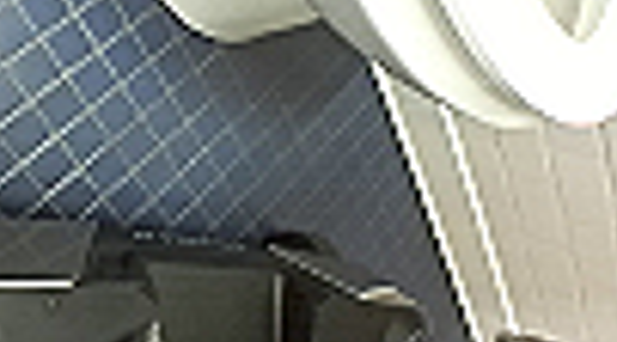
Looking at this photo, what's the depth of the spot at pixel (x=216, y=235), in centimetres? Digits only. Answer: 80.9
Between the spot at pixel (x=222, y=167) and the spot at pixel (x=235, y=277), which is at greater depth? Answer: spot at pixel (x=222, y=167)
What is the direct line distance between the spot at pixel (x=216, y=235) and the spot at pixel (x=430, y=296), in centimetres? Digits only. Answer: 63.4
